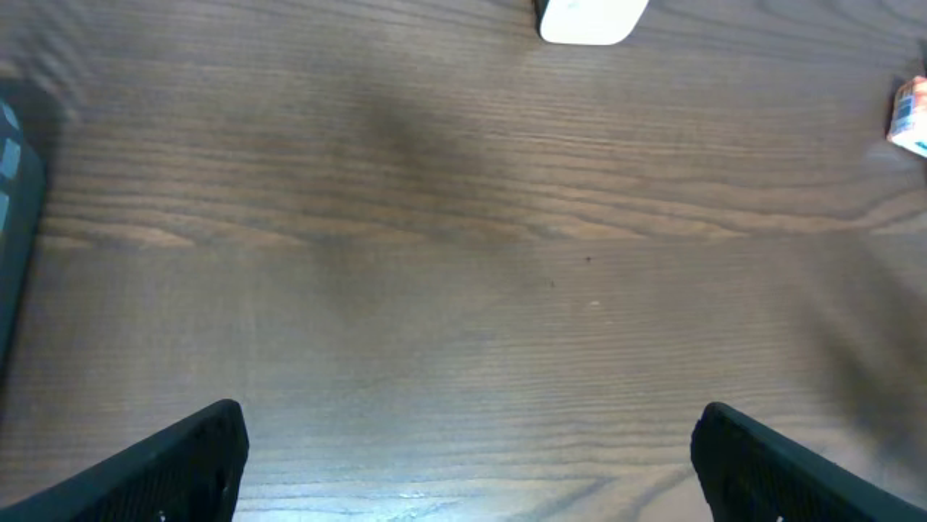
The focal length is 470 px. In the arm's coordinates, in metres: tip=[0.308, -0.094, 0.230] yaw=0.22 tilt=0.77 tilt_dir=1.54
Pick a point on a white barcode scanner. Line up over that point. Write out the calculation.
White barcode scanner: at (600, 29)
Going straight down, the gripper lands at: (384, 406)
Gap right in the image ~ 0.169 m
Gap up in the image ~ 0.321 m
Image right, in the arm's axes = (cos(yaw), sin(yaw)) = (cos(0.22), sin(0.22)) = (0.976, 0.218)
Image up, in the arm's axes = (-sin(yaw), cos(yaw)) = (-0.218, 0.976)
Move = gap right * image right + gap up * image up = 0.169 * (0.976, 0.218) + 0.321 * (-0.218, 0.976) = (0.095, 0.350) m
Goal = tip + move = (0.308, -0.094) + (0.095, 0.350) = (0.403, 0.256) m
Length of the move = sqrt(0.095**2 + 0.350**2) = 0.363 m
Already lined up (within 0.02 m)? 0.363 >= 0.02, so no
